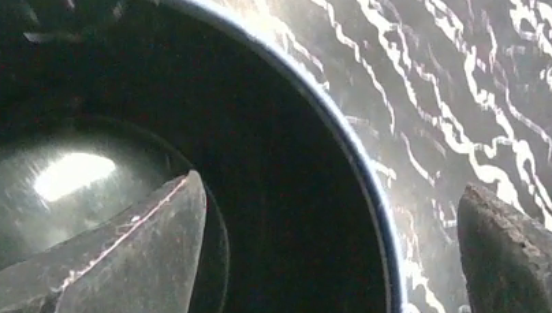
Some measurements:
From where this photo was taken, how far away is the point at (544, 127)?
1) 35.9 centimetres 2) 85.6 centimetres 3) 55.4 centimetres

3)

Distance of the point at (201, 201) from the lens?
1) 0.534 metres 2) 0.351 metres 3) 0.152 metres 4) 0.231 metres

3)

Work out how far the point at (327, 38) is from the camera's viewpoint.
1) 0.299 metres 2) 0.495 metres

2)

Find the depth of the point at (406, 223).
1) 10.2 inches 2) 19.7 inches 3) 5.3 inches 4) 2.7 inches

2)

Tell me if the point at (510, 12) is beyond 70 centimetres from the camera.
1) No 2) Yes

1)

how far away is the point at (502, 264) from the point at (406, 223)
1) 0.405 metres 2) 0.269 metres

1)

